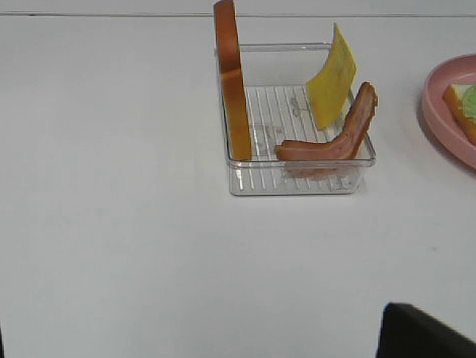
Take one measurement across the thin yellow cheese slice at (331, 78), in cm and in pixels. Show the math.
Physical size ≈ 8.3 cm
Edges: (313, 119), (347, 45)
Apparent size = √((347 − 313)² + (119 − 45)²) = 81 px
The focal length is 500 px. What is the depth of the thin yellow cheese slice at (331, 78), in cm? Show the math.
Depth = focal length × physical size / apparent size = 500 × 8.3 / 81 = 51.2 cm
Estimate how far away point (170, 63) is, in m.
0.625
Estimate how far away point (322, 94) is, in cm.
55.4
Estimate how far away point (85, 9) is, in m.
0.704
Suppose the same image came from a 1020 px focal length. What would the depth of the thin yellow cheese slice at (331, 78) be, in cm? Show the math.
Depth = focal length × physical size / apparent size = 1020 × 8.3 / 81 = 104.5 cm
